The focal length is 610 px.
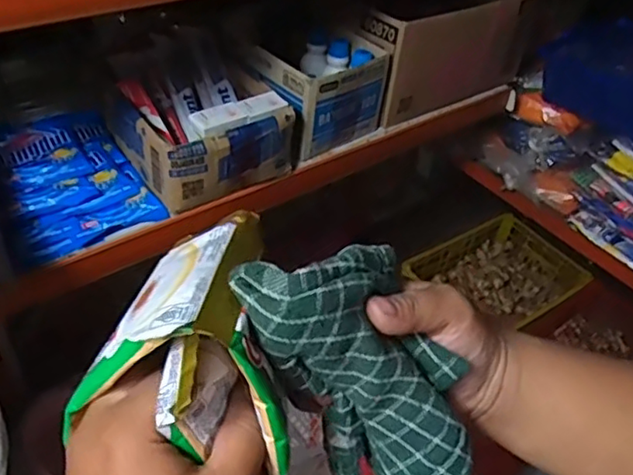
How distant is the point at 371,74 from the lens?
835mm

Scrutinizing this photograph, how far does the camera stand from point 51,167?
2.370ft

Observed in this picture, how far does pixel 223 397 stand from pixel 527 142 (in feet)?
3.33

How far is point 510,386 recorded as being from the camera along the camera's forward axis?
0.32 m

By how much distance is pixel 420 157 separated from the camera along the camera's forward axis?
2.14 meters

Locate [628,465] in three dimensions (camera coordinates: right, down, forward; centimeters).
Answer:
(16.1, 11.7, 31.3)

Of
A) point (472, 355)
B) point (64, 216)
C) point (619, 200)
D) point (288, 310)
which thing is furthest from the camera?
point (619, 200)

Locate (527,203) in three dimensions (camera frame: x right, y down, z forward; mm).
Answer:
(413, -66, 1186)

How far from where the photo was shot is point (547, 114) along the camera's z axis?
1121 millimetres

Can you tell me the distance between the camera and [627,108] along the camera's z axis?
135.3cm

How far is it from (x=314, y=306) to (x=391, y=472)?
0.393 feet

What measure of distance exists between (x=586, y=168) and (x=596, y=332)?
31.99 inches

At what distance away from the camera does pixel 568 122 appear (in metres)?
1.11

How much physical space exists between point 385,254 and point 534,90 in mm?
971

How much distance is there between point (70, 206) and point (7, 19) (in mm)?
243

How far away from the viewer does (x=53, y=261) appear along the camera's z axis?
26.20 inches

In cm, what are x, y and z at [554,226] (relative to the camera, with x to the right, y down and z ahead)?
(45.7, -2.2, 116.6)

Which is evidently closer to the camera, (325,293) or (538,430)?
(325,293)

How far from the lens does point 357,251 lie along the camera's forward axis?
0.901 ft

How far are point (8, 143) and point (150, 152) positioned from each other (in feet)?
0.67

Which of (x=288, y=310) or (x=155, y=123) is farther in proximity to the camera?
(x=155, y=123)

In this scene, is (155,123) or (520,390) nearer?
(520,390)

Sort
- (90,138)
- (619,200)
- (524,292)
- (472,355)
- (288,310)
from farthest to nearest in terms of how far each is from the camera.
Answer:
(524,292), (619,200), (90,138), (472,355), (288,310)
